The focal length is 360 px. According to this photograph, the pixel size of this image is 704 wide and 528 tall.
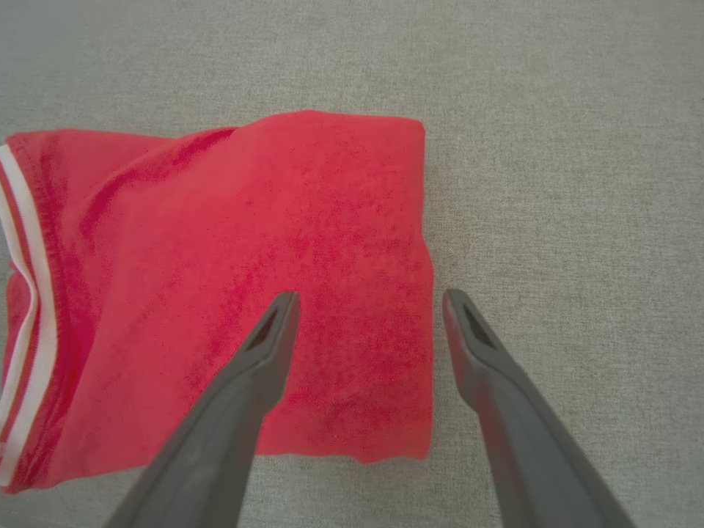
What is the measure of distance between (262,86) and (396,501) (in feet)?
0.81

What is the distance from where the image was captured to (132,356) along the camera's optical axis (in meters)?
0.17

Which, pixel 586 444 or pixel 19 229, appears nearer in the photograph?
pixel 586 444

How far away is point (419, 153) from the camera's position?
0.589ft

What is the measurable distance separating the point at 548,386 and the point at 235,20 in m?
0.31

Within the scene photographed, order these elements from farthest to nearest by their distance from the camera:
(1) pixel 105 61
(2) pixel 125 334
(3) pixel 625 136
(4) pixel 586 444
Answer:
(1) pixel 105 61 → (3) pixel 625 136 → (2) pixel 125 334 → (4) pixel 586 444

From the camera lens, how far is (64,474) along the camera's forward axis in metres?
0.16

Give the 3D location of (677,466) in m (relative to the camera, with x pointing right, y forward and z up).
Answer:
(0.147, 0.138, -0.091)

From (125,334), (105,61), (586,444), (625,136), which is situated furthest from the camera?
(105,61)

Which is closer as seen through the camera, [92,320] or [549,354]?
[549,354]

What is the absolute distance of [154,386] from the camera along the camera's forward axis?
0.16m

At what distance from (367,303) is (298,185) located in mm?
63

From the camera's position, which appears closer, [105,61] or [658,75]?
[658,75]

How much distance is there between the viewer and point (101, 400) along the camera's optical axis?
6.47 inches

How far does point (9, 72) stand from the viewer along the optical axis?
0.28 meters

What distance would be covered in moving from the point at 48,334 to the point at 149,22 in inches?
9.31

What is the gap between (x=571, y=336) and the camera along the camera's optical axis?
0.16 meters

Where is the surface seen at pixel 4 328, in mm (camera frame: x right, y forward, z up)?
(-196, 211, -36)

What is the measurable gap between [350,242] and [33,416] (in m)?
0.16

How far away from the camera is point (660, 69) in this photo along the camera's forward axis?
0.677 ft

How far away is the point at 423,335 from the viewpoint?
158mm

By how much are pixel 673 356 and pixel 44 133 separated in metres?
0.33

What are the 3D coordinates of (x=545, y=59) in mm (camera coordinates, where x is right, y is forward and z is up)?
(119, 217, 126)
